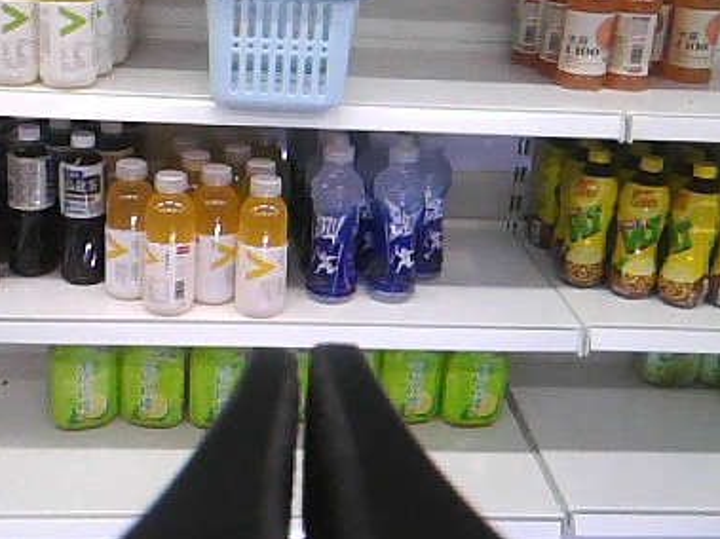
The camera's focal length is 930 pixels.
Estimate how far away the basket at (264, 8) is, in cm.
102.5
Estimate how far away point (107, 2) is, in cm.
113.4
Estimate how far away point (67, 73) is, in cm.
107.7
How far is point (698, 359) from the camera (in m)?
1.576
